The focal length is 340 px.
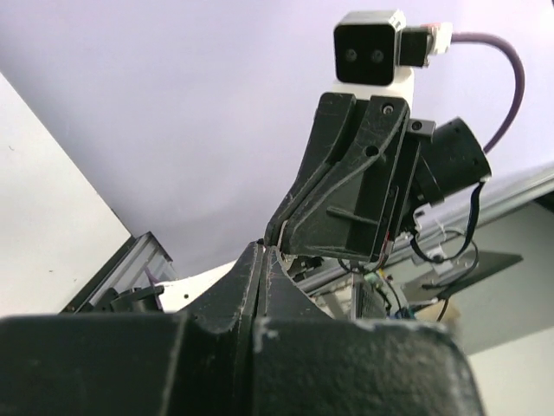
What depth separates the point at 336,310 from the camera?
0.876 meters

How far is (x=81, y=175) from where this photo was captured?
690 millimetres

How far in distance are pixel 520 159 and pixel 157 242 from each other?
0.812 meters

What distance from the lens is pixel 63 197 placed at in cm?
61.7

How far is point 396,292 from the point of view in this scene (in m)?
0.723

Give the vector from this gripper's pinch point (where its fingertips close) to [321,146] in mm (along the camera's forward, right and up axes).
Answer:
(51, 32, 55)

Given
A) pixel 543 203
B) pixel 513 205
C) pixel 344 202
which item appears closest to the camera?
pixel 344 202

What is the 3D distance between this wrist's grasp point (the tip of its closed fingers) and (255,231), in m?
0.635

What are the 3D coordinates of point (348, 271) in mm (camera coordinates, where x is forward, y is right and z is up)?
(758, 163, -133)

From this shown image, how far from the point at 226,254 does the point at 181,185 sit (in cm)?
19.4

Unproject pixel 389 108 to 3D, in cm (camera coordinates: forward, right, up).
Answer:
(20.3, 6.8, 6.2)

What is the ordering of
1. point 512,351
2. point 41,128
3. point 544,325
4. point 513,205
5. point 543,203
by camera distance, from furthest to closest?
point 543,203 > point 544,325 > point 512,351 > point 513,205 > point 41,128

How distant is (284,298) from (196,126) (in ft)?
2.170

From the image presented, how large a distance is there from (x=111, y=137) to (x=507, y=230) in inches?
152.82

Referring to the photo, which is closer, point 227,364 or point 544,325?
point 227,364

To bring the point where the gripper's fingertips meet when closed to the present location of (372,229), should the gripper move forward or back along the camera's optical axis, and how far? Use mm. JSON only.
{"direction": "forward", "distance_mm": 55}

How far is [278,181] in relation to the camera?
736 millimetres

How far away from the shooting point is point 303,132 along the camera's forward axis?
693 mm

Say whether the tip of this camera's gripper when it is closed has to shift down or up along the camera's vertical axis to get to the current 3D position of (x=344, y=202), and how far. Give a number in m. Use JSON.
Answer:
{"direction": "up", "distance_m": 0.022}

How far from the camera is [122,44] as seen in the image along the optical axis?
2.104ft

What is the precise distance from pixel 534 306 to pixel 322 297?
100.88 inches

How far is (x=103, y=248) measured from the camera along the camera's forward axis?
0.653 metres

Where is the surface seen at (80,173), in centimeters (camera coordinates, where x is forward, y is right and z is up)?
(68.6, -39.7, 7.7)

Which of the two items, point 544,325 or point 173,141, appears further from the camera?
point 544,325

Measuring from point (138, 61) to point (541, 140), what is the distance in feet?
2.651

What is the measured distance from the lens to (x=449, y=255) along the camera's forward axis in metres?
0.735

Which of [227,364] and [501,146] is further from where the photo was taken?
[501,146]
